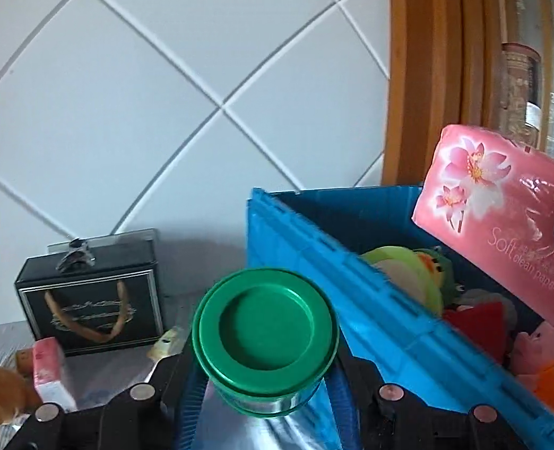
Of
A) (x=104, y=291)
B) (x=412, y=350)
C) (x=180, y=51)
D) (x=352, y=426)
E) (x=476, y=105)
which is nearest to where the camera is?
(x=352, y=426)

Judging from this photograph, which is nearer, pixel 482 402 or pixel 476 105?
pixel 482 402

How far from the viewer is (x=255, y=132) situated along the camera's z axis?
70.2cm

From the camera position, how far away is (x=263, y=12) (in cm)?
61.1

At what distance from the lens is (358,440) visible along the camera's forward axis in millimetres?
65

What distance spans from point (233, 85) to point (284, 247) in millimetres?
430

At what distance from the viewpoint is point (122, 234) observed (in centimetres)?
63.2

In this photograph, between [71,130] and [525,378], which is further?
[71,130]

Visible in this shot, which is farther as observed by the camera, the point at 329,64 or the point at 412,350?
the point at 329,64

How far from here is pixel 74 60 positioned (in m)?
0.478

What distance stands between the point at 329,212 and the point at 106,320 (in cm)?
44.3

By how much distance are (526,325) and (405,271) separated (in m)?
0.316

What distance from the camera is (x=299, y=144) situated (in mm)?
759

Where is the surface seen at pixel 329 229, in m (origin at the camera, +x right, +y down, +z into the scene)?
(0.094, 0.008, 0.575)

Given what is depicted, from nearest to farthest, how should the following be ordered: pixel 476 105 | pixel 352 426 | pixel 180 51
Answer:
pixel 352 426, pixel 180 51, pixel 476 105

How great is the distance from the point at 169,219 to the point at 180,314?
205 mm

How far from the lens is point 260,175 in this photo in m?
0.741

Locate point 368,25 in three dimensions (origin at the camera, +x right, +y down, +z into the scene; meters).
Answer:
(0.248, -0.535, 0.730)

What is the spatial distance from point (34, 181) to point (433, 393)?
2.301ft

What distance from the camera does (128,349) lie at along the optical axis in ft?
1.780

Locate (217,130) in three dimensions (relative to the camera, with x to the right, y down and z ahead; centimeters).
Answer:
(-12.4, -20.0, 66.3)

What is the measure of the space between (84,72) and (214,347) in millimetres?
634

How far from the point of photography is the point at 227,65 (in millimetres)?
623
